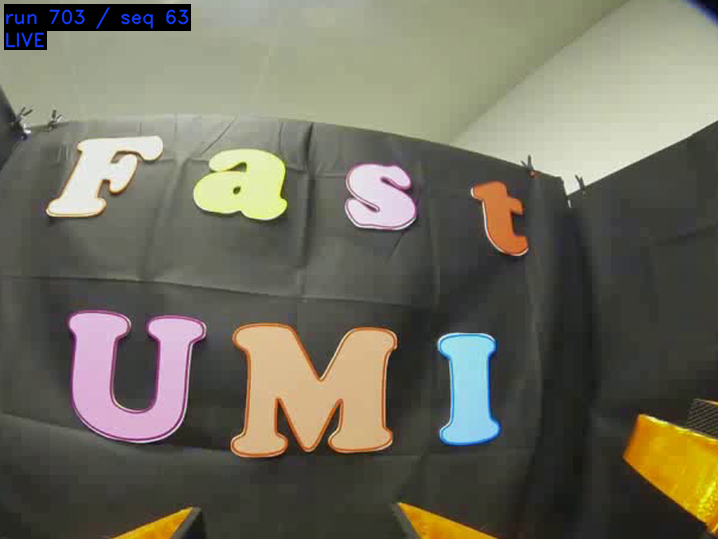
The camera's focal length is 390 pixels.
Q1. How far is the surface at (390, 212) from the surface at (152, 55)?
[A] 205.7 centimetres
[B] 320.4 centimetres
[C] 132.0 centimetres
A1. A

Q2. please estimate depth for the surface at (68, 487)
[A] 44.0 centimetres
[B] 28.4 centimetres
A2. A

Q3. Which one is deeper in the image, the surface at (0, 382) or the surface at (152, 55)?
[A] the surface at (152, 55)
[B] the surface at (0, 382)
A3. A

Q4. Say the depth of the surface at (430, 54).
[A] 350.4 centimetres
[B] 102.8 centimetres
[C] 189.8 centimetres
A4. C

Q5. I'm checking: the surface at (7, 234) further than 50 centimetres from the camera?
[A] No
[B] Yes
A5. B

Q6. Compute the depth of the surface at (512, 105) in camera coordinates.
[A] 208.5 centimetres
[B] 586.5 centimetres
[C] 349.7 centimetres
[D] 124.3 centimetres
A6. A

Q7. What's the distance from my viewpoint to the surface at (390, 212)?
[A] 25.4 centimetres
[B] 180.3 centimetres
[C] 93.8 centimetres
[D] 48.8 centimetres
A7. C

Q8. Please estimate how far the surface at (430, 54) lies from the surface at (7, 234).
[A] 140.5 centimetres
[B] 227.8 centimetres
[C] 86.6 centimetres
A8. B

